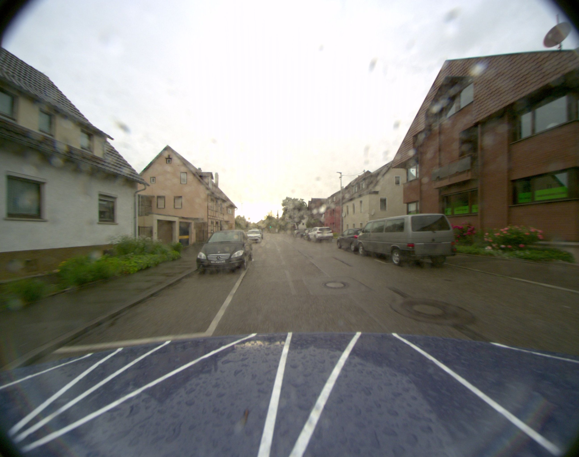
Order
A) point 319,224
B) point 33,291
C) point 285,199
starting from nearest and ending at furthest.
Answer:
point 33,291
point 319,224
point 285,199

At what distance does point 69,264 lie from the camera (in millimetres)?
6429

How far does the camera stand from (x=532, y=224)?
829 centimetres

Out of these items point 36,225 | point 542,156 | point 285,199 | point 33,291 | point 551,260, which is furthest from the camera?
point 285,199

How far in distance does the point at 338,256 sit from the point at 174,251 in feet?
29.8

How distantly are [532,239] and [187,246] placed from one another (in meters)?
21.2

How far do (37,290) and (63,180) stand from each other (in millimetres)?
5275

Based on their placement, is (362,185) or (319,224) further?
(319,224)

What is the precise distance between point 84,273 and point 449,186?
53.4 feet

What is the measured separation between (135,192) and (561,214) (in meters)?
18.9

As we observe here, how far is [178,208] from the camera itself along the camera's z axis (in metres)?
22.8

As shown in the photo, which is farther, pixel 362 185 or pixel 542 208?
pixel 362 185

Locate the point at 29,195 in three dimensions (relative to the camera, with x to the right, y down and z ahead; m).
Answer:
(-8.55, -1.16, 6.65)

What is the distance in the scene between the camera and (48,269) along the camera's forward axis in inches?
278

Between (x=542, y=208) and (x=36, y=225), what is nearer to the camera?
(x=36, y=225)

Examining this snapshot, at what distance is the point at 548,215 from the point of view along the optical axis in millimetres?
7792

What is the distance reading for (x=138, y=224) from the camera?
1257 cm

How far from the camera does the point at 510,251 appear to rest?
7.99m

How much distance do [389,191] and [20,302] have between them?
25.8m

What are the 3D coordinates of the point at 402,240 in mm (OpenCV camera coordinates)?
(4015, 342, 7316)

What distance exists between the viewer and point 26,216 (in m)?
6.58

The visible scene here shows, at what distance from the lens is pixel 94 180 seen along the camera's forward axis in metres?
8.75

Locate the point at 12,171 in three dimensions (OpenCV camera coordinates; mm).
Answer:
(-8375, -1799, 6119)
